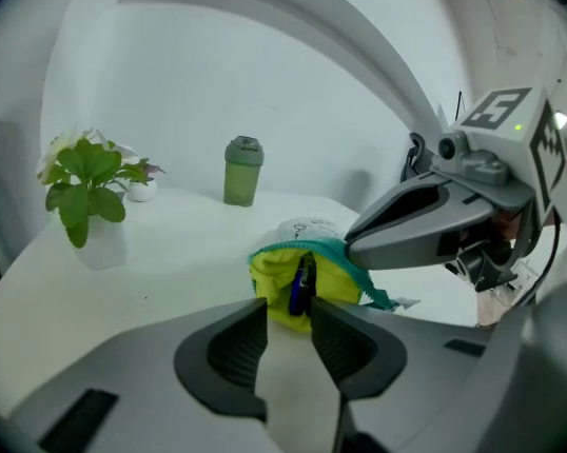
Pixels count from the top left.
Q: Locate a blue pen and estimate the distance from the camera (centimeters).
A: (300, 288), 12.5cm
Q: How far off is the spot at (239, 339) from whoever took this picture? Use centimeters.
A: 6.1cm
